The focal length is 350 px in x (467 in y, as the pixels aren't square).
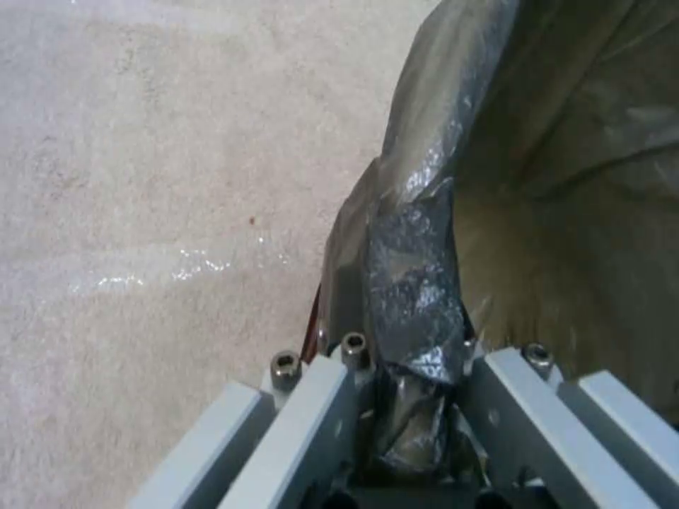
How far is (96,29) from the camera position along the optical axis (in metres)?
0.540

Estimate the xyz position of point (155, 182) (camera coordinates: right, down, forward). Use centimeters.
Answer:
(-24.8, -7.9, 47.3)

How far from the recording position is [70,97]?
1.590 ft

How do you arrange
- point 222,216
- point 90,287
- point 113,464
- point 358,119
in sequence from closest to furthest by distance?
point 113,464
point 90,287
point 222,216
point 358,119

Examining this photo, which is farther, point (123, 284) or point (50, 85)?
point (50, 85)

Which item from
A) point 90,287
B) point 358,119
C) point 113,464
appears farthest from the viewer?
point 358,119

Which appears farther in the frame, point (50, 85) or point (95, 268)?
point (50, 85)

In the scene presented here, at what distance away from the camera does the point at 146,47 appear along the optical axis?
0.553m

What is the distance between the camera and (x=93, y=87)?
1.641 ft

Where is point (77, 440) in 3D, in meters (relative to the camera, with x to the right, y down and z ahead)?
(-0.258, 0.135, 0.342)

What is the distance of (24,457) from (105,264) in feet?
0.535

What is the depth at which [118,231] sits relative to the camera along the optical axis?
43.3 centimetres

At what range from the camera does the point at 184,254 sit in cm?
44.8

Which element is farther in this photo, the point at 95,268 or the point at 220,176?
the point at 220,176

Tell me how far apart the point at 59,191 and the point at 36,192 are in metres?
0.023

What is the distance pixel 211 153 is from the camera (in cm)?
51.5

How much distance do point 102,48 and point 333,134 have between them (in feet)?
1.215

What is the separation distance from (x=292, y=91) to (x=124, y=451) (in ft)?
1.538

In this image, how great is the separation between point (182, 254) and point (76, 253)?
0.116 meters

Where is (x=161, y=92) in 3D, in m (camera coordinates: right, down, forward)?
(-0.270, -0.192, 0.530)

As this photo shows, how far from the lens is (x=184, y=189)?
481 mm

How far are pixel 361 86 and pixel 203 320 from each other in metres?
0.436

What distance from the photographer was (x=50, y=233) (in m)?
0.410
